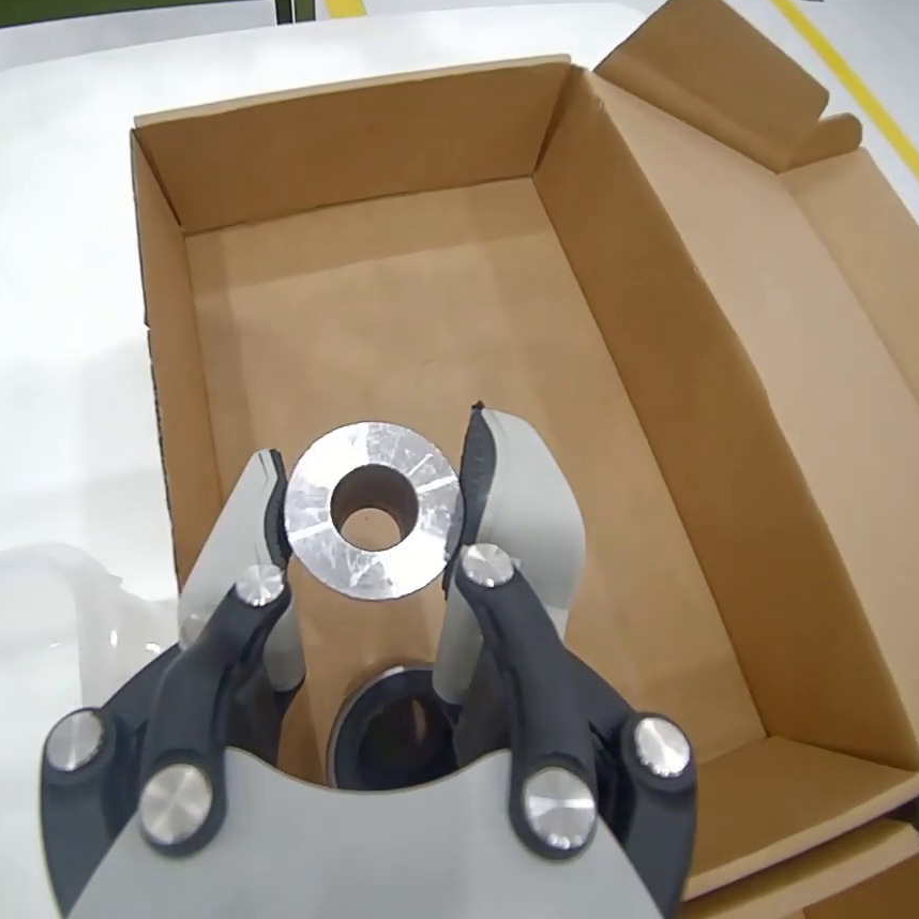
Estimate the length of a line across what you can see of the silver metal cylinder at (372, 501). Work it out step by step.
True size ~ 3.9 cm
Opposite edges: (372, 422), (372, 599)
Size in the image = 599 - 422 = 177 px
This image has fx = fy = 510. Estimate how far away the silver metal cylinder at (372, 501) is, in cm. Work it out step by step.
Distance = focal length * true size / size in the image = 510 * 3.9 / 177 = 11.2 cm
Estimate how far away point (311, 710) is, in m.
0.200
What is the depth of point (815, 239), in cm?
30.3
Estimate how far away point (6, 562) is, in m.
0.218
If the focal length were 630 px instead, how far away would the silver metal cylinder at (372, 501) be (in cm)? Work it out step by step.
Distance = focal length * true size / size in the image = 630 * 3.9 / 177 = 13.9 cm
